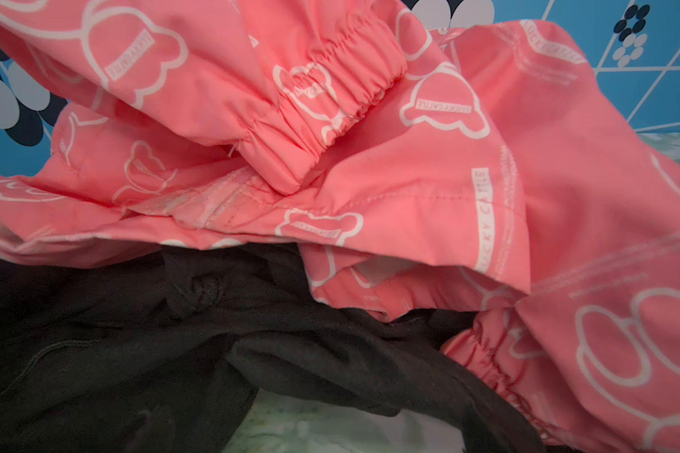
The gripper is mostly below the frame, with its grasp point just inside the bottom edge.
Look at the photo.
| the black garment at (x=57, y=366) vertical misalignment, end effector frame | Down: 3.7 centimetres |
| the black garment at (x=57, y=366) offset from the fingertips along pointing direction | 5.5 centimetres |
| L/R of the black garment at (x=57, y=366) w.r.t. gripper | Left |
